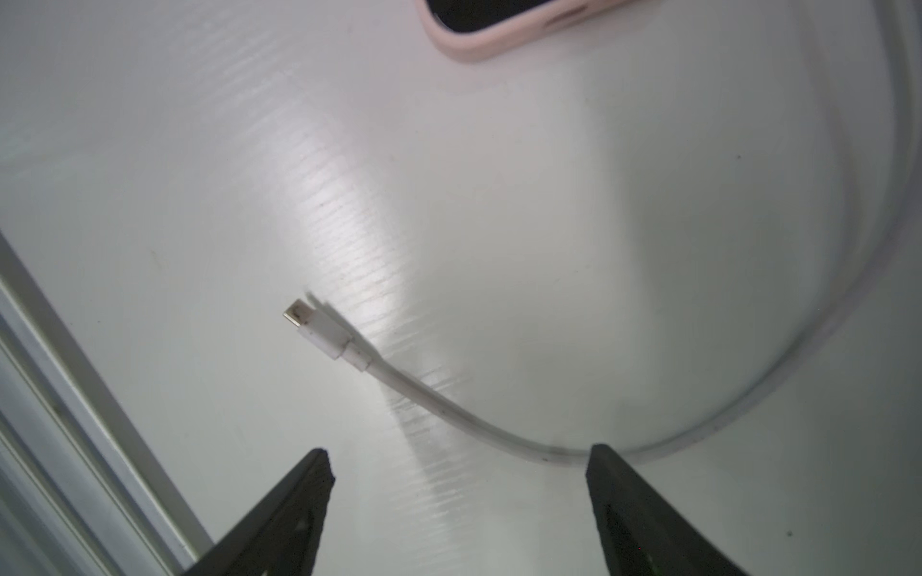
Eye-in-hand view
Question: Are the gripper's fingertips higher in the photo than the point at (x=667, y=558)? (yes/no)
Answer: yes

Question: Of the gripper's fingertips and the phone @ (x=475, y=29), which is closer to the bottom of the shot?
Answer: the gripper's fingertips

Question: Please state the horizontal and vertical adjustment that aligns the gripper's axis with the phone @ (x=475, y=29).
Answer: 0.5 centimetres to the right, 10.8 centimetres up

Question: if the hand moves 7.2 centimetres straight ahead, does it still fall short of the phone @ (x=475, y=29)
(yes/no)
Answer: no

